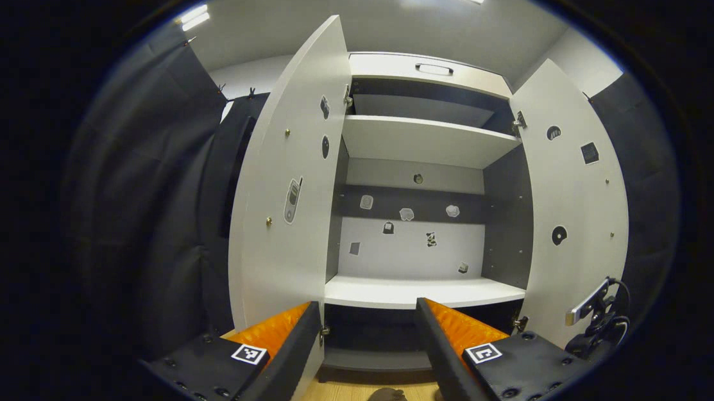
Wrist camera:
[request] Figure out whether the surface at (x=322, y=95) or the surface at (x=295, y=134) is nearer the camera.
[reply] Of the surface at (x=295, y=134) and the surface at (x=322, y=95), nearest the camera position is the surface at (x=295, y=134).
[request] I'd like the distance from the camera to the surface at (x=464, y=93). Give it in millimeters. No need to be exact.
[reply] The surface at (x=464, y=93) has a depth from the camera of 463 mm.
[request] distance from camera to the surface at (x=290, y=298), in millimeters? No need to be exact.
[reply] Relative to the camera, the surface at (x=290, y=298) sits at a depth of 203 mm.
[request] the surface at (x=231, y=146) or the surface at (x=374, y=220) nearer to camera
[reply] Between the surface at (x=374, y=220) and the surface at (x=231, y=146), the nearer to the camera turns out to be the surface at (x=374, y=220).
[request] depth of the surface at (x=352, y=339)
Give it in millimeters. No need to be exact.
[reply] Relative to the camera, the surface at (x=352, y=339) sits at a depth of 443 mm.
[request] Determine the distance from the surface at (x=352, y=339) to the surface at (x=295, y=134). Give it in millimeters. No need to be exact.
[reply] Taking depth into account, the surface at (x=352, y=339) and the surface at (x=295, y=134) are 568 mm apart.
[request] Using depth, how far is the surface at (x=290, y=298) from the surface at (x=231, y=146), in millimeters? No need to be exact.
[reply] The surface at (x=231, y=146) lies at a distance from the surface at (x=290, y=298) of about 1002 mm.
